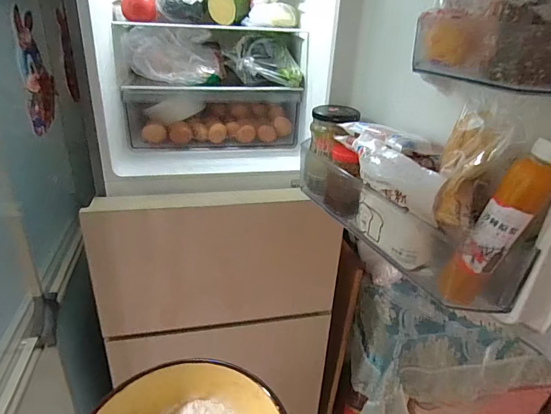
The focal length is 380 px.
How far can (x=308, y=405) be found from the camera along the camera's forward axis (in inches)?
45.66

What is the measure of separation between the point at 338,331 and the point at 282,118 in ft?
2.24

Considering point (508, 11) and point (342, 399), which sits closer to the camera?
point (508, 11)

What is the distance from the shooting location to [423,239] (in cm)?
48.8

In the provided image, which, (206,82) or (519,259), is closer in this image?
(519,259)

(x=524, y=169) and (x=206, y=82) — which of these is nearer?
(x=524, y=169)

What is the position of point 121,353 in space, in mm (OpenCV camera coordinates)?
(-362, 342, 912)

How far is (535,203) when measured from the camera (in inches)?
15.50

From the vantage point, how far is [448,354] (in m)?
1.02

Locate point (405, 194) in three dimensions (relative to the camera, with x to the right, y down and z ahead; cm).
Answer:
(16.3, -1.7, 47.9)

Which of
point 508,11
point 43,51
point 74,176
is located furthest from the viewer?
point 74,176

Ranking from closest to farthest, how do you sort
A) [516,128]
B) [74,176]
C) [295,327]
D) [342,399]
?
[516,128]
[74,176]
[295,327]
[342,399]

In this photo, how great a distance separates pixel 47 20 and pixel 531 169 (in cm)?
95.4

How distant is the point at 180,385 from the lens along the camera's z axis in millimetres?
392

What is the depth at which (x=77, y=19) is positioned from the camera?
25.80 inches

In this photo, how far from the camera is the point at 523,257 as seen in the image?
439mm

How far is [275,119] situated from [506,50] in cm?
69.2

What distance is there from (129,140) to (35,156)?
0.683 ft

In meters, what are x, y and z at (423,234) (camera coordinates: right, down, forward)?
(0.187, 0.034, 0.485)

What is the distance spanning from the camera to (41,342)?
0.66 m

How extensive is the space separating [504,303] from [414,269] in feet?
0.35

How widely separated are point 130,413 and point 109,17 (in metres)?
0.72

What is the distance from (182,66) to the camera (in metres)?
0.89
